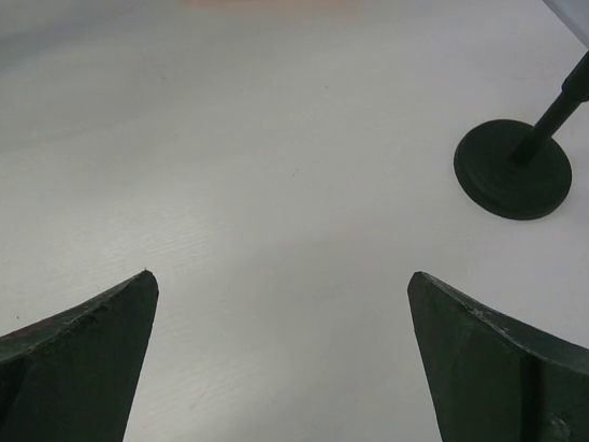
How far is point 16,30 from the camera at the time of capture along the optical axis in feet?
1.593

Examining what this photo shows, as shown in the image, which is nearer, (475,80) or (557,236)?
(557,236)

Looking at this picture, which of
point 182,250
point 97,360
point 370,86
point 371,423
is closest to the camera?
point 97,360

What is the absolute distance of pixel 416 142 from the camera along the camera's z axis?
1.399 feet

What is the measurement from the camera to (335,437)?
302 mm

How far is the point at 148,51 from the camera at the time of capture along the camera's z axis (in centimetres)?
47.5

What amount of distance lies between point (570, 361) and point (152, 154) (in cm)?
39.5

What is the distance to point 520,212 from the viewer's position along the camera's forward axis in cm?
38.1

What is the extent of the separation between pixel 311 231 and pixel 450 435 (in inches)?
10.67

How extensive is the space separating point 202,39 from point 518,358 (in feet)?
1.617

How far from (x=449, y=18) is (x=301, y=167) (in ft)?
0.945

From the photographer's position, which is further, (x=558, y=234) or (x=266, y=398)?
(x=558, y=234)

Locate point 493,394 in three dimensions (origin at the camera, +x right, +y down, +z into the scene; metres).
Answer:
(0.043, 0.037, 0.089)

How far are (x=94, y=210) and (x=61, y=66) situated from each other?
19.5cm

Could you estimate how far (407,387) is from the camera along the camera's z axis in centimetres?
31.9

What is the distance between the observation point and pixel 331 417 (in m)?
0.307

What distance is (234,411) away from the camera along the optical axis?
308mm

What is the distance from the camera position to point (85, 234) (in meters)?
0.370

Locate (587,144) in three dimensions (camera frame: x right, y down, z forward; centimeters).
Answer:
(30.3, -7.9, 43.1)

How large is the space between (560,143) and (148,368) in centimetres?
44.6

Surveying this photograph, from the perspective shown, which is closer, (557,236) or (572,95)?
(572,95)

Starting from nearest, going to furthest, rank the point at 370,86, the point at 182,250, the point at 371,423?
1. the point at 371,423
2. the point at 182,250
3. the point at 370,86

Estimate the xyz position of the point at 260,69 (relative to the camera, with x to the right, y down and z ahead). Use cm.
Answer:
(-3.7, -16.7, 46.7)
